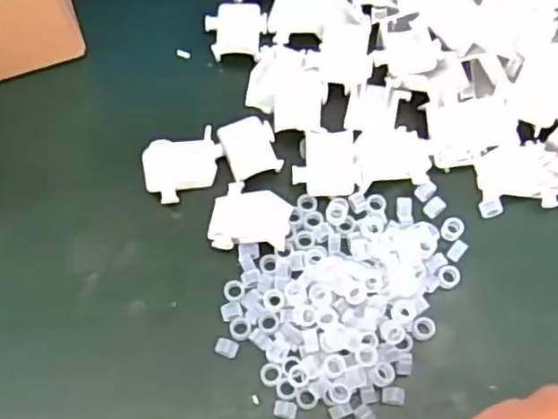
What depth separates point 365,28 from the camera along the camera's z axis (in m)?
0.308

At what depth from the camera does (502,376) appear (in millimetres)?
261

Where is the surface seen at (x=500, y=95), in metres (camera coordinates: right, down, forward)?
(0.093, -0.047, 0.282)

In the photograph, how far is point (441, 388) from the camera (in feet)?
0.850

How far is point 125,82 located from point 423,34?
0.464 ft

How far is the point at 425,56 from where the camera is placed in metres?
0.300

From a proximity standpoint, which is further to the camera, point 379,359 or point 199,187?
point 199,187

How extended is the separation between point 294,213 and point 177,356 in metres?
0.078

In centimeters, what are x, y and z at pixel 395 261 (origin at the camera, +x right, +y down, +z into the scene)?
(4.8, 2.1, 27.0)

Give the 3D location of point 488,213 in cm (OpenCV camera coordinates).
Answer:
(8.9, 0.2, 28.5)

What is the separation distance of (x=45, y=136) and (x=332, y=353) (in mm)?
171

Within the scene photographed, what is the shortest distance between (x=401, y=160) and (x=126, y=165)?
0.403 ft

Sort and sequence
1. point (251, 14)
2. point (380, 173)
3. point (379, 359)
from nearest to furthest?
point (379, 359) < point (380, 173) < point (251, 14)

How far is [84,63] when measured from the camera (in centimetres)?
32.6

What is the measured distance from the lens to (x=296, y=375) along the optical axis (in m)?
0.255

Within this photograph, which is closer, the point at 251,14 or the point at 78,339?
the point at 78,339

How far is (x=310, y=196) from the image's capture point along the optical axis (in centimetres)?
28.8

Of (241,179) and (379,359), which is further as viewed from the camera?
(241,179)

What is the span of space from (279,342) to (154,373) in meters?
0.052

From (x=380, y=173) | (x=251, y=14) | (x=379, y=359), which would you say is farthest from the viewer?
(x=251, y=14)

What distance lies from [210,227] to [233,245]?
14 mm

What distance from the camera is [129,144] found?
0.999ft

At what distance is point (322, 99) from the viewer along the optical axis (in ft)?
0.989
